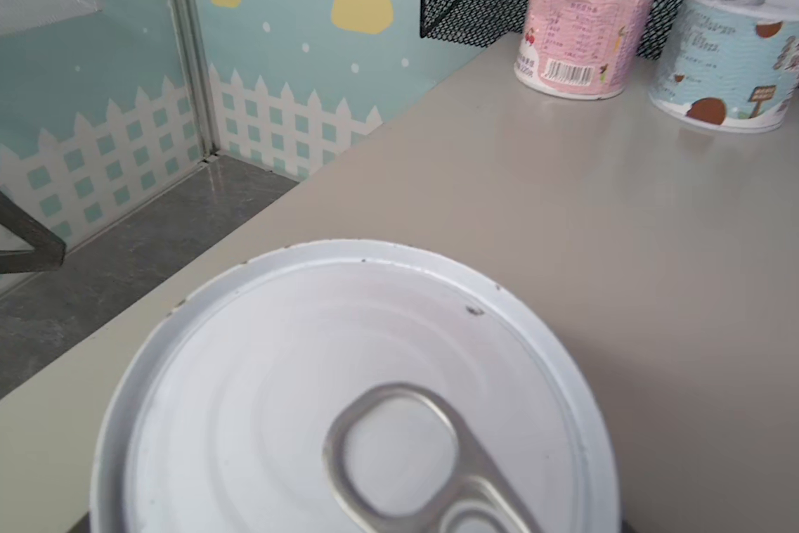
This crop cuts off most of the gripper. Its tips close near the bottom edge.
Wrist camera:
Give me the fingertip distance to the yellow can at 346,445.
Answer:
0.035 m
